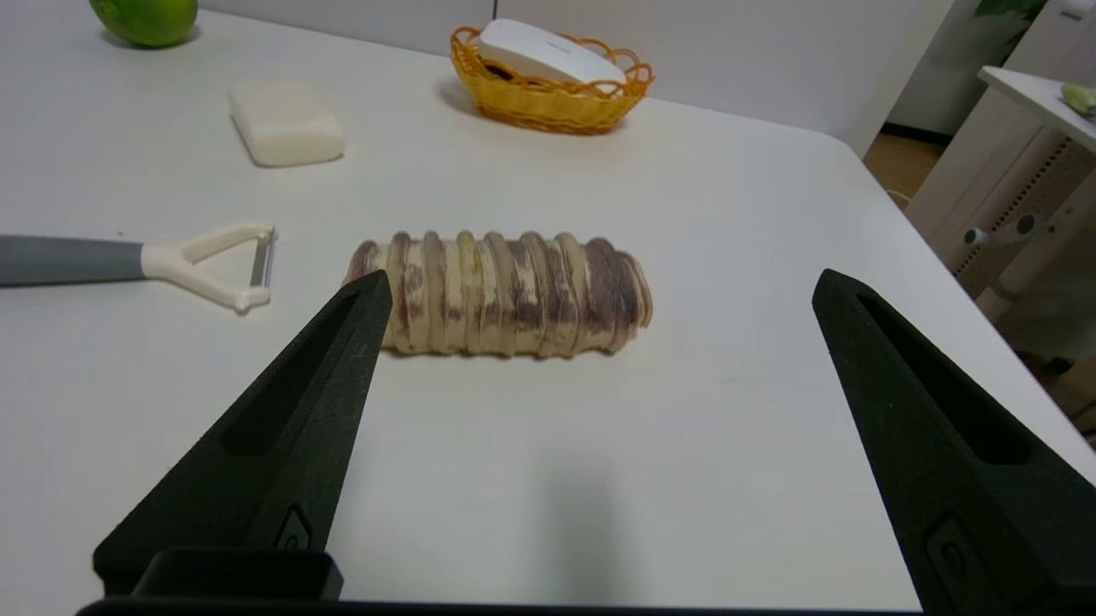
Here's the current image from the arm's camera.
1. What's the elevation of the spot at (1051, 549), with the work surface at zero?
15.5cm
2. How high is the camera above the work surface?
20.5cm
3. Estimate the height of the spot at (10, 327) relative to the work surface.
0.0cm
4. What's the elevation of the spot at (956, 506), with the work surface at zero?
14.8cm
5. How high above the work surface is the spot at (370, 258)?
3.6cm
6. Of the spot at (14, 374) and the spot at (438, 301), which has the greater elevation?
the spot at (438, 301)
